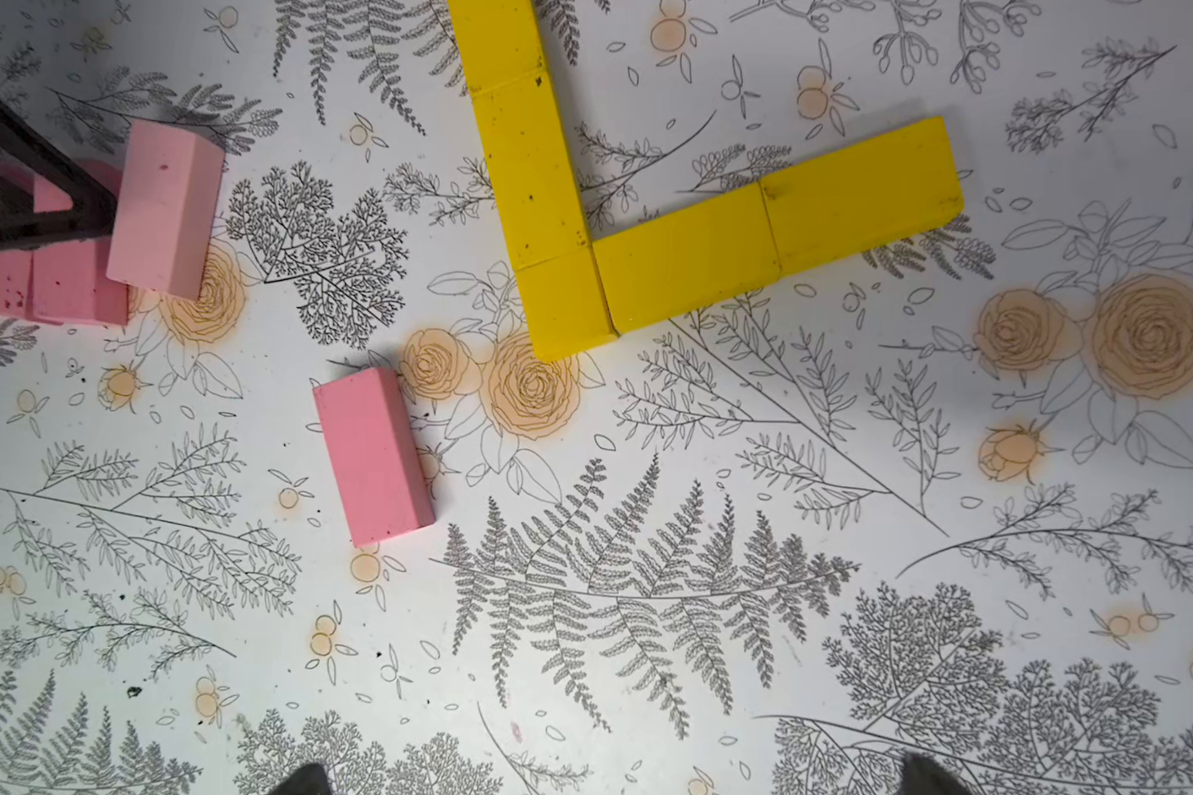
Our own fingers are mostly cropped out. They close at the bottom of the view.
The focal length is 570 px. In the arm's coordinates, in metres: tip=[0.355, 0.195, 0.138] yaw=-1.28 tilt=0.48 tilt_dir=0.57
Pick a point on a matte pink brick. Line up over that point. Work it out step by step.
Matte pink brick: pixel (73, 293)
Where the gripper would land: (659, 605)
Gap right in the image ≈ -0.240 m
Gap up in the image ≈ 0.116 m
Image right, in the arm's axes = (cos(yaw), sin(yaw)) = (cos(-1.28), sin(-1.28)) = (0.287, -0.958)
Image up, in the arm's axes = (-sin(yaw), cos(yaw)) = (0.958, 0.287)
Move = gap right · image right + gap up · image up = -0.240 · (0.287, -0.958) + 0.116 · (0.958, 0.287) = (0.042, 0.263) m
New position = tip + move = (0.355, 0.195) + (0.042, 0.263) = (0.397, 0.458) m
Length of the move = √(0.042² + 0.263²) = 0.266 m
Already lined up (within 0.02 m)? 0.266 ≥ 0.02, so no
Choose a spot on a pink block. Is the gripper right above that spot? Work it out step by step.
Pink block: pixel (361, 406)
Where the gripper would land: (659, 605)
Gap right in the image ≈ -0.113 m
Gap up in the image ≈ 0.071 m
Image right, in the arm's axes = (cos(yaw), sin(yaw)) = (cos(-1.28), sin(-1.28)) = (0.287, -0.958)
Image up, in the arm's axes = (-sin(yaw), cos(yaw)) = (0.958, 0.287)
Move = gap right · image right + gap up · image up = -0.113 · (0.287, -0.958) + 0.071 · (0.958, 0.287) = (0.036, 0.129) m
New position = tip + move = (0.355, 0.195) + (0.036, 0.129) = (0.391, 0.324) m
Length of the move = √(0.036² + 0.129²) = 0.134 m
Lined up (within 0.02 m)? 0.134 ≥ 0.02, so no
